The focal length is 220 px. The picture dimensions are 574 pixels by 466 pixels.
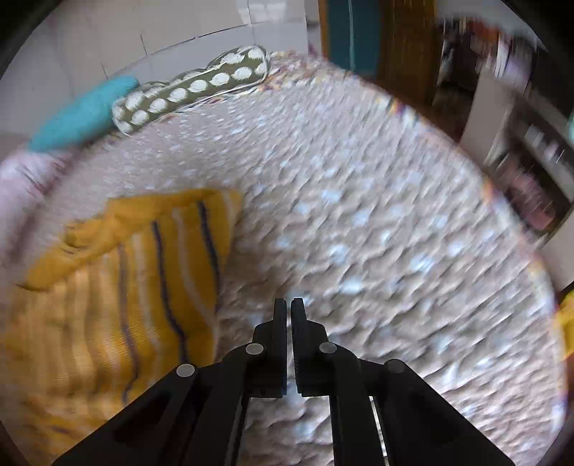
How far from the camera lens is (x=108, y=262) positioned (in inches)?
6.27

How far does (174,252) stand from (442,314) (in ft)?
0.673

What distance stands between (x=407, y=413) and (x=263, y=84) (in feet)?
1.884

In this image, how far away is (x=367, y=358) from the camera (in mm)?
115

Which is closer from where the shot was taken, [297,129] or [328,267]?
[328,267]

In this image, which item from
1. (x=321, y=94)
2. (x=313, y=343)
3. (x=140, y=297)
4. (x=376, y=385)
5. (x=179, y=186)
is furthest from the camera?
(x=321, y=94)

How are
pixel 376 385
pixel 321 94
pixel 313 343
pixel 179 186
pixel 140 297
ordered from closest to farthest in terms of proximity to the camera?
pixel 376 385
pixel 313 343
pixel 140 297
pixel 179 186
pixel 321 94

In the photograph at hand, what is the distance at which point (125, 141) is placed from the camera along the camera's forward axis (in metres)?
0.371

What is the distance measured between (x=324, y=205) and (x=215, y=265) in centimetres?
10.2

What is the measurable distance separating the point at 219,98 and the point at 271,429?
534mm

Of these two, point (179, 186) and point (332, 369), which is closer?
point (332, 369)

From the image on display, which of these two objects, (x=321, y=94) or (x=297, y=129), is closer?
(x=297, y=129)

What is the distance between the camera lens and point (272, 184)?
0.680 feet

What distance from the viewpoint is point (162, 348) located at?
124mm

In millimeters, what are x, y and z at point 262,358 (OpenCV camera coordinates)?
(-8, 41, 73)

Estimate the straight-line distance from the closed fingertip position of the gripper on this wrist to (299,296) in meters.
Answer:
0.019

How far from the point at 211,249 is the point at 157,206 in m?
0.094

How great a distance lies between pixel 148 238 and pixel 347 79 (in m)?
0.535

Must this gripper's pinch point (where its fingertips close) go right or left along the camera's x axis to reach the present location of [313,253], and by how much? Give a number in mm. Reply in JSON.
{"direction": "right", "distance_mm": 21}

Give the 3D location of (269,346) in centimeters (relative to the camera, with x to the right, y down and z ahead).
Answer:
(-0.5, 4.0, 8.1)

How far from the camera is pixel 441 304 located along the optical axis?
12.3 cm

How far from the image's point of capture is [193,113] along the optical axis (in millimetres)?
360

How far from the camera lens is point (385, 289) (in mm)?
138

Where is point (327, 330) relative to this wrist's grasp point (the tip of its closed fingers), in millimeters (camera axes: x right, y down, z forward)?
(27, 16, 1)

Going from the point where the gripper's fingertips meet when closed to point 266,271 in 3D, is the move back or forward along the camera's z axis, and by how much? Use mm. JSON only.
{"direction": "forward", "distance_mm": 29}

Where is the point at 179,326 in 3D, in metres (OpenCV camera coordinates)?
(-0.071, 0.054, 0.132)

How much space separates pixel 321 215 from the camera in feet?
0.590
